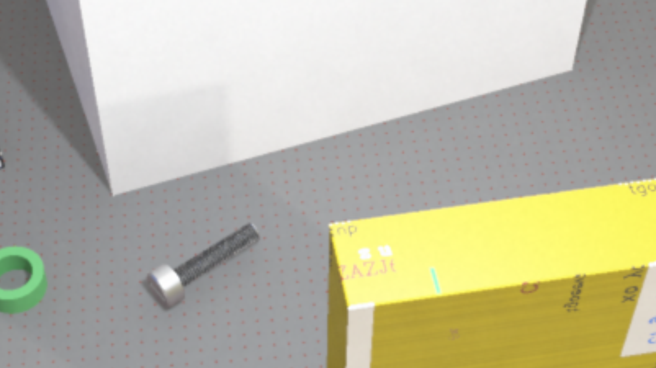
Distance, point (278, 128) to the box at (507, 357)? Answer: 40.4 centimeters
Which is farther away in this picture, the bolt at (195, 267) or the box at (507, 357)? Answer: the bolt
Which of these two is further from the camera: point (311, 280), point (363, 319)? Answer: point (311, 280)
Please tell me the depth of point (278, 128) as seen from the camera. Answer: 114.4 centimeters
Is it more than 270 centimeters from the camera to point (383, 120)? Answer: no
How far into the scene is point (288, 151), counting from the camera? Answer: 116.4 centimeters
